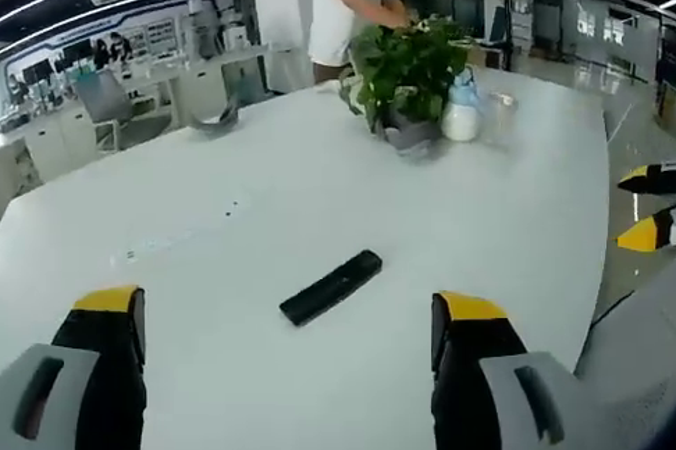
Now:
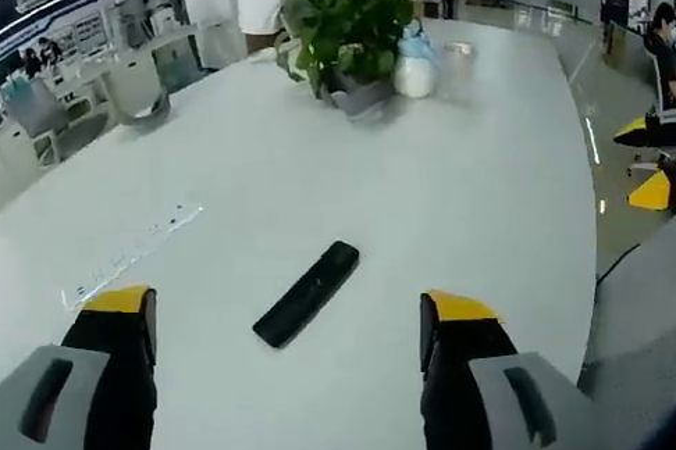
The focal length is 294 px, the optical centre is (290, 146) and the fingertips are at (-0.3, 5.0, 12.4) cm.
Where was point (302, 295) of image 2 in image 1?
[327, 286]
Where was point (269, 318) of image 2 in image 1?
[296, 300]
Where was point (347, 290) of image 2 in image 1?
[368, 289]
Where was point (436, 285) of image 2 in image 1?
[448, 290]
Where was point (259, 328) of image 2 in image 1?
[285, 307]
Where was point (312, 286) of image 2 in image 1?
[338, 281]
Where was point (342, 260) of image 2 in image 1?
[368, 265]
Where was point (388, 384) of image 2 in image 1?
[398, 373]
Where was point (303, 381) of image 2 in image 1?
[314, 357]
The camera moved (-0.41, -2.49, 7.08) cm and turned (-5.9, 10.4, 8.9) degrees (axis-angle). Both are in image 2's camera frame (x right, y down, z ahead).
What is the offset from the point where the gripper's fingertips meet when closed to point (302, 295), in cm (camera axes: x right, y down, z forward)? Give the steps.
Same point in image 1: (327, 286)
Lens distortion: noticeable, but triangulation still works here
Without the rotation = (327, 286) rotated by (5.9, -10.4, -8.9) degrees = (291, 246)
Disparity in y = 246 - 295 = -49 px
Pixels from centre = 246 - 146 = 100 px
Depth = (focal length · move down - pixels from centre · move ahead) / disparity = (294 · (-2.49) - 100 · 7.08) / (-49) = (-732.06 - 708) / (-49) = -1440.06 / (-49) = 29.4 cm
Right of the camera ≈ 1.2 cm
Down from the camera ≈ 16.4 cm
From the fingertips = (right, down, depth) - fingertips = (1.2, 16.4, 29.4) - (-0.3, 5.0, 12.4) = (1.5, 11.4, 17.0) cm
Is that point where the fingertips would close? no
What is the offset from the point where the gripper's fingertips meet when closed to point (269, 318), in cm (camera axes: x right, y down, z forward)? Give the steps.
Same point in image 1: (296, 300)
Lens distortion: too large to triangulate
Estimated depth ≈ 27.5 cm
Right of the camera ≈ -2.3 cm
Down from the camera ≈ 18.4 cm
From the fingertips = (right, down, depth) - fingertips = (-2.3, 18.4, 27.5) - (-0.3, 5.0, 12.4) = (-2.0, 13.4, 15.1) cm
Is that point where the fingertips would close? no
